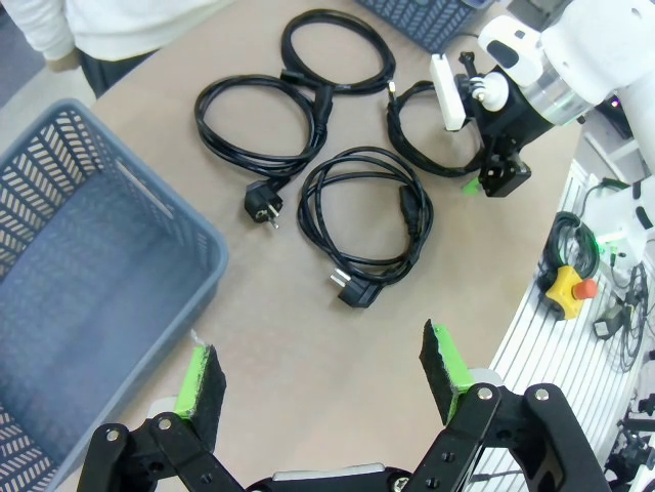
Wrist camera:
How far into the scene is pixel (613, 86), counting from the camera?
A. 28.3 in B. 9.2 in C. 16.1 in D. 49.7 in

B.

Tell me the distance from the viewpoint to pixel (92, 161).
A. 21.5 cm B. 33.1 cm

B.

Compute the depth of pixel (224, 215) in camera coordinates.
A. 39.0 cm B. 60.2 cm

A.

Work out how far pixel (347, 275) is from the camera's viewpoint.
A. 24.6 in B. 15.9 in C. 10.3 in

B.

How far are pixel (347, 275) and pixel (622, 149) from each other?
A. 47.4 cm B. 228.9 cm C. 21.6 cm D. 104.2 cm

B.

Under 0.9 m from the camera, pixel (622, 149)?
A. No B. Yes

A.

